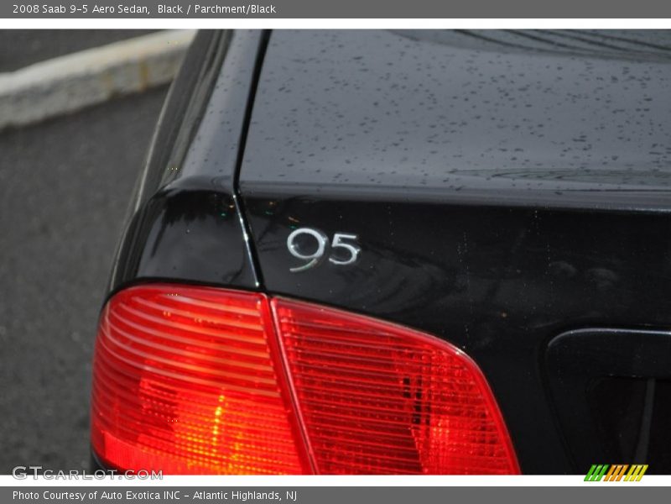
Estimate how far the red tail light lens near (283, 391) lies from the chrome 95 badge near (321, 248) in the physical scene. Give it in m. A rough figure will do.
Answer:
About 0.18 metres.
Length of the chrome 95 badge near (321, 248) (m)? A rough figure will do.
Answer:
About 0.08 metres.
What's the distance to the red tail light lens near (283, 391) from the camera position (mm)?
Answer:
About 1652 millimetres.
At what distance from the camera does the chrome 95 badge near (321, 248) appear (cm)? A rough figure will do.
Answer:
About 159 centimetres.
